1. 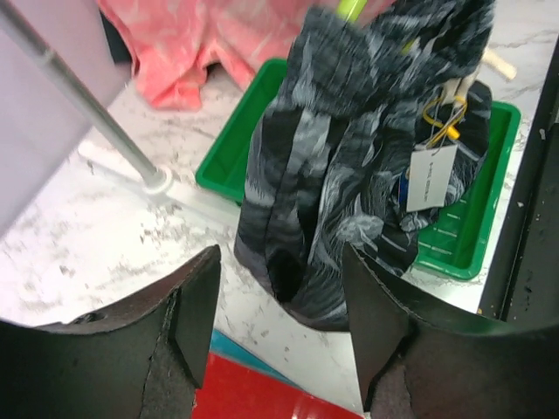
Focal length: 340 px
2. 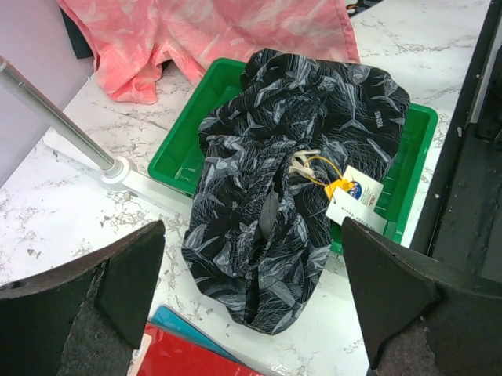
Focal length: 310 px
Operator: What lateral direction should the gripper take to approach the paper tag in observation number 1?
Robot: Right.
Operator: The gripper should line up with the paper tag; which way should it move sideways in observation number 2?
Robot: Right.
